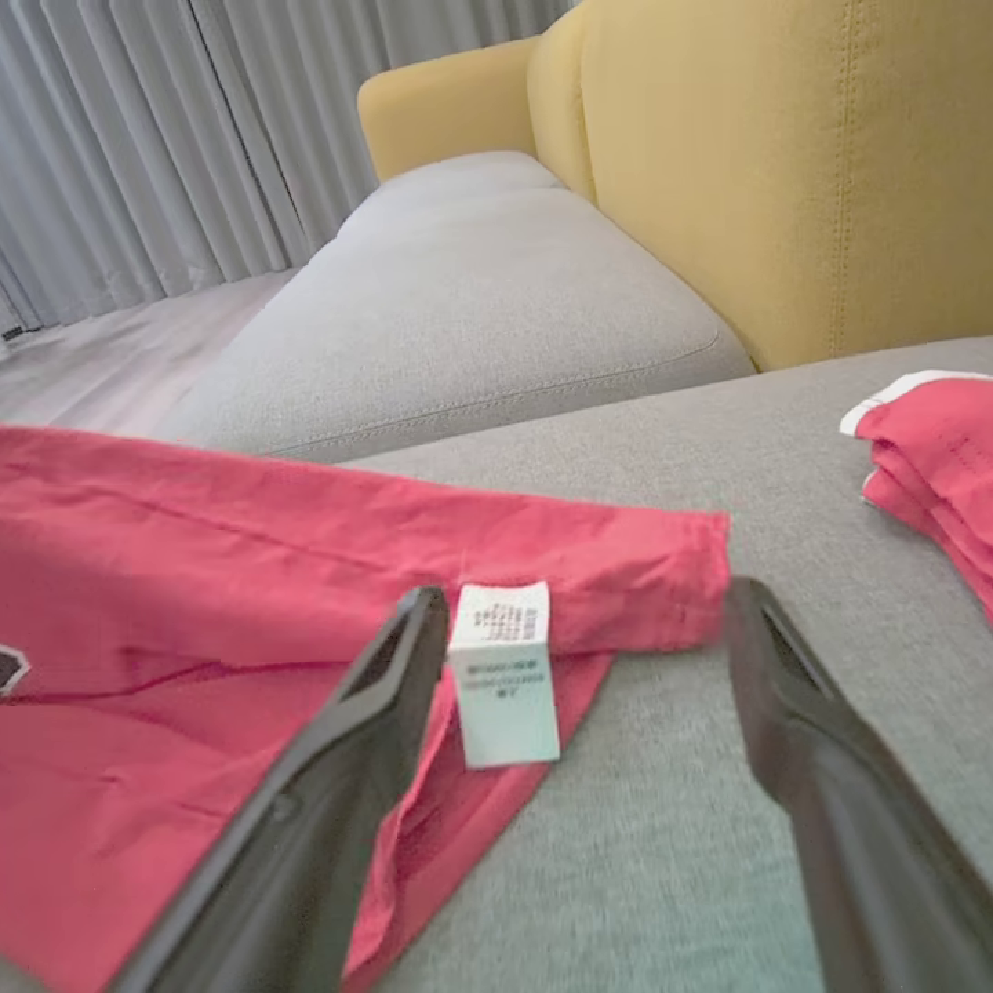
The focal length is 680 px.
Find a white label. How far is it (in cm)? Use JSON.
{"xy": [504, 669], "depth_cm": 17.3}
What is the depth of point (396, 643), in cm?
9.7
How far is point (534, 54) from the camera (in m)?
2.187
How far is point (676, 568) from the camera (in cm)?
19.5
